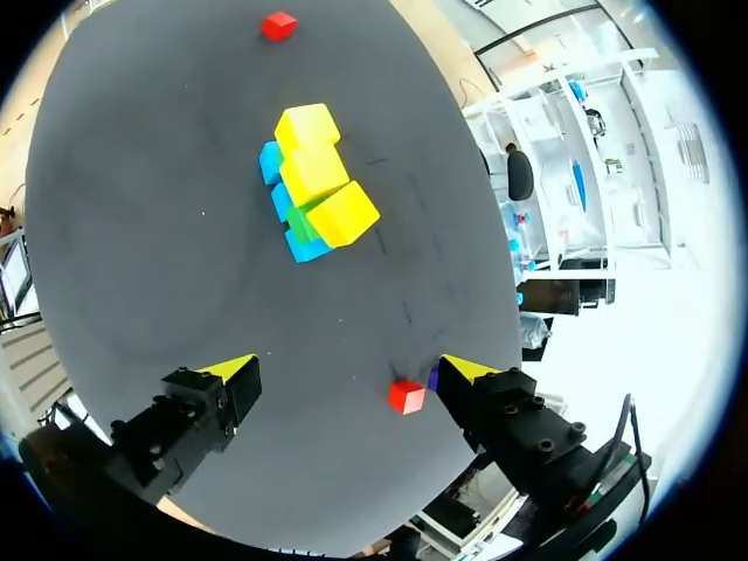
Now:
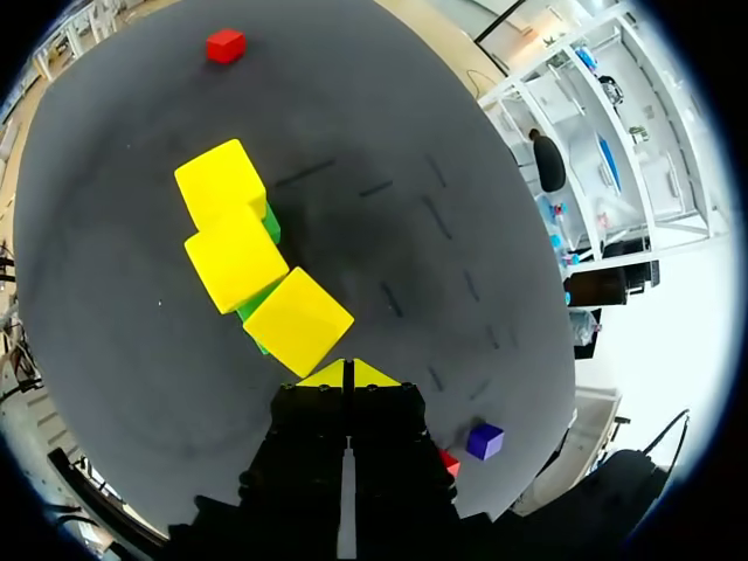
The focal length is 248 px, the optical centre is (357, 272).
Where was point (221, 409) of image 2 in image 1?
[236, 313]
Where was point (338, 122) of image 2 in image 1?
[356, 108]
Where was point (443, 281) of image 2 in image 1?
[416, 237]
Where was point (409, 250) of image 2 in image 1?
[395, 209]
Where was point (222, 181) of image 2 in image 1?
[314, 125]
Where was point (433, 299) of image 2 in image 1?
[408, 249]
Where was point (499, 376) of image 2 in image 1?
[455, 328]
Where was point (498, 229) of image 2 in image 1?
[462, 211]
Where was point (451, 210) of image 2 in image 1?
[428, 189]
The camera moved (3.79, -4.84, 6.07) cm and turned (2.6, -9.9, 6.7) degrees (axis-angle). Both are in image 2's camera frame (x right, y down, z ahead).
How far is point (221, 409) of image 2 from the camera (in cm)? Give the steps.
Same point in image 1: (236, 313)
Lens distortion: too large to triangulate
Estimated depth: about 14.2 cm
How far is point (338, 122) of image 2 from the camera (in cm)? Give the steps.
Same point in image 1: (356, 108)
Lens distortion: too large to triangulate
Estimated depth: about 19.8 cm
